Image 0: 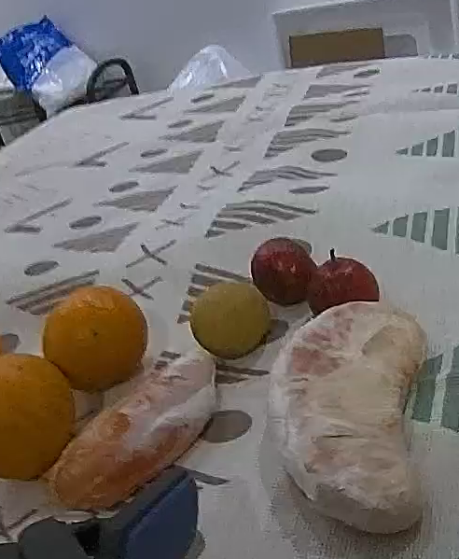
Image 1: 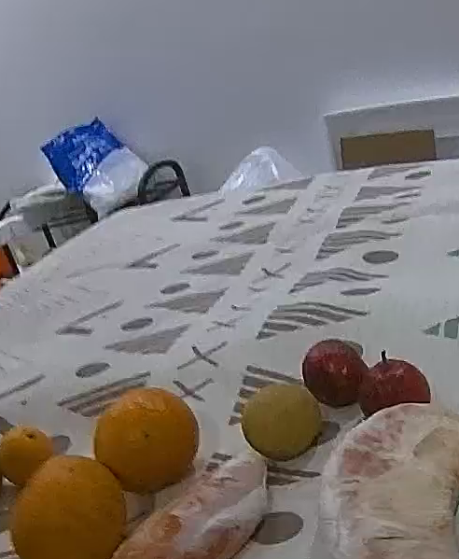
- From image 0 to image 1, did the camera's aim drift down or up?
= up
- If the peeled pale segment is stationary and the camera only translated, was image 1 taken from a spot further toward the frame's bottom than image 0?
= no
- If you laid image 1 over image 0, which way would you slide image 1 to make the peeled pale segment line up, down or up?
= up
